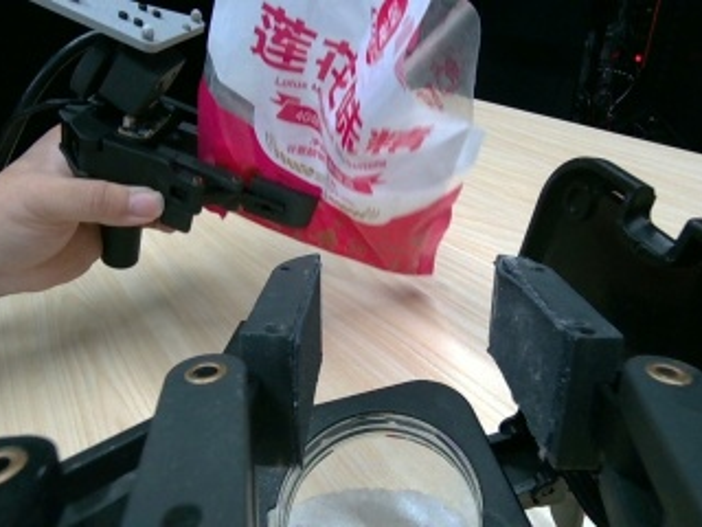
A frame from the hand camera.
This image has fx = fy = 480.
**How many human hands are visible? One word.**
One

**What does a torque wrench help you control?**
How tightly a bolt is turned

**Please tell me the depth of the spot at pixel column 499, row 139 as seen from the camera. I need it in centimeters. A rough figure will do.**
Estimated at 52 cm.

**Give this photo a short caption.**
Hand-held gripper holding a printed bag

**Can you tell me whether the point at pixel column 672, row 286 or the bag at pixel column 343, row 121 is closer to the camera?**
That's the point at pixel column 672, row 286.

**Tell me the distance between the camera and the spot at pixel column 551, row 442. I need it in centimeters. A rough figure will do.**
Maybe 8 cm.

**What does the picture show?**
A hand holds a black gripper device next to a pink and white bag with Chinese writing, above a light wood-grain table, with black gripper jaws and a clear round container in the foreground.

